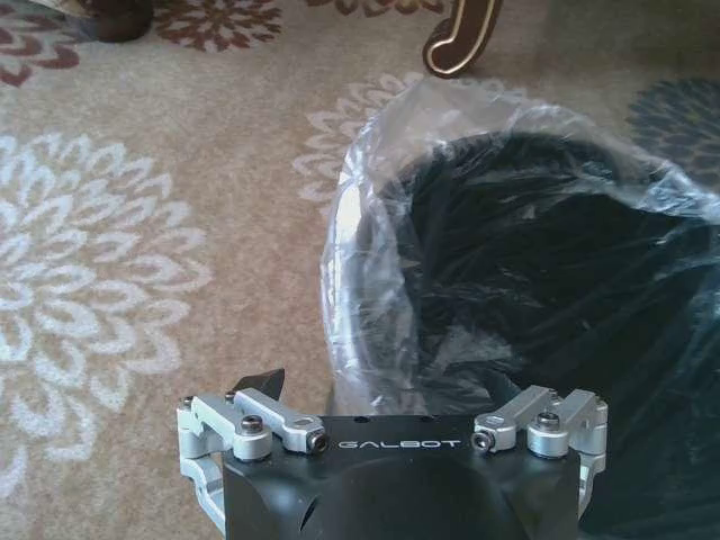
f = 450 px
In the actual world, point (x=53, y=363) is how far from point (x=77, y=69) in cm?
46.3 cm

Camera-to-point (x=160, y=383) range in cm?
41.3 cm

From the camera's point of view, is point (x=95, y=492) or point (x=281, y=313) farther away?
point (x=281, y=313)

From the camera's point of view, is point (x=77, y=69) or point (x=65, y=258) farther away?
point (x=77, y=69)

